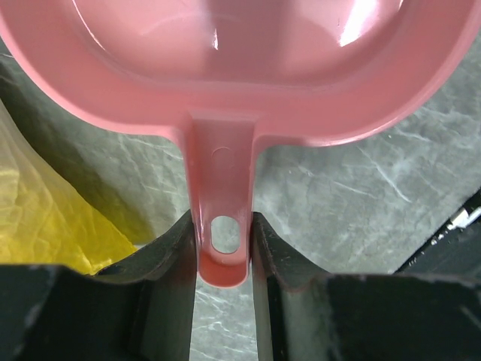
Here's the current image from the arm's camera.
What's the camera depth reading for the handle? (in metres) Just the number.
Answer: 0.108
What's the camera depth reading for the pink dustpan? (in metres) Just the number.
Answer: 0.115
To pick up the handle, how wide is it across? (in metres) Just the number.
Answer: 0.024
